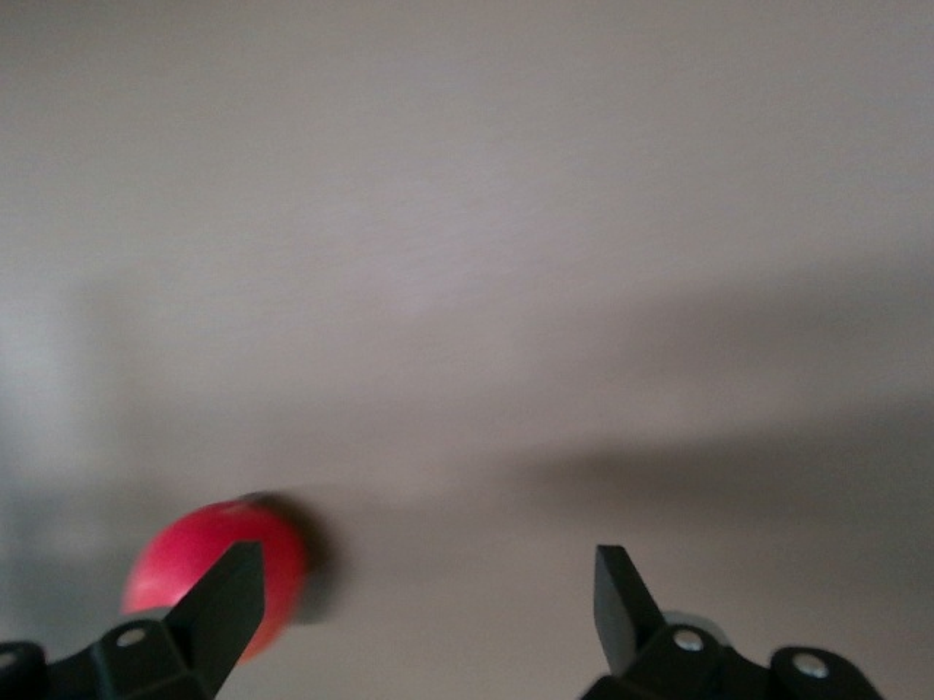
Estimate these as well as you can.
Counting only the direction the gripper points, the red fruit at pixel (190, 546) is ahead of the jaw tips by 9.5 cm.
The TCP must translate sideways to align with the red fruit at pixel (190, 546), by 11.9 cm to the left.
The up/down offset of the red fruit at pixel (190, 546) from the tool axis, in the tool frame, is 4.2 cm down.
